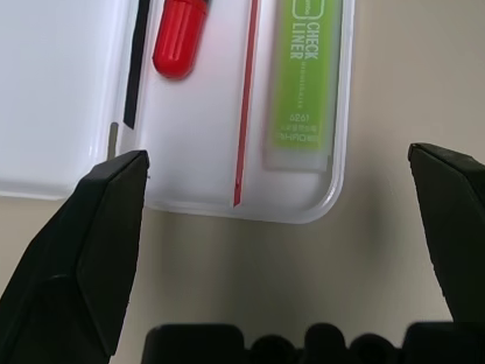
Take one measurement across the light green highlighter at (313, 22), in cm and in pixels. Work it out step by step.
Real size ≈ 2.4 cm
Opposite edges: (276, 20), (340, 25)
Size in pixels = sqrt((340 - 276)^2 + (25 - 20)^2) = 64 px
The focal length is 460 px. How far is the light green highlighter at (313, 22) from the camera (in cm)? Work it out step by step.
Depth = focal length * real size / size in pixels = 460 * 2.4 / 64 = 17.2 cm
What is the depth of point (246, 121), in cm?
17.9
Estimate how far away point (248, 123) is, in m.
0.18
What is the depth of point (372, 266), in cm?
16.4
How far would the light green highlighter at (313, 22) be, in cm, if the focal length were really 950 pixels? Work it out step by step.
Depth = focal length * real size / size in pixels = 950 * 2.4 / 64 = 35.6 cm
